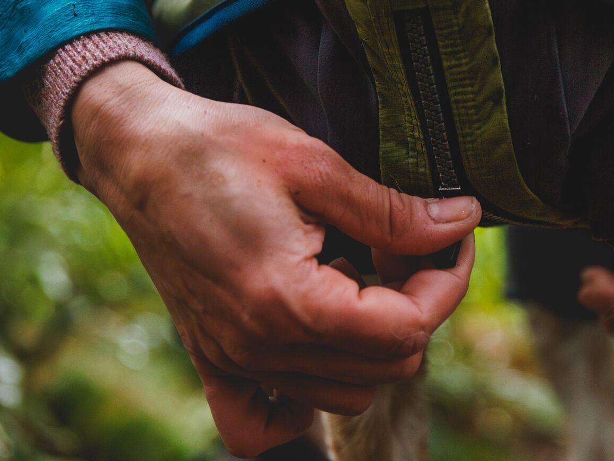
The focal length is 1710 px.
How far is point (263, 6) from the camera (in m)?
0.609
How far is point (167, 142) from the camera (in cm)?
56.2
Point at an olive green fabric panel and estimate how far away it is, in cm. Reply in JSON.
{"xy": [479, 86], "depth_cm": 57.4}
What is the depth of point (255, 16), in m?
0.620
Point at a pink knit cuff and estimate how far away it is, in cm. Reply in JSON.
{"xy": [80, 70], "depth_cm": 59.2}
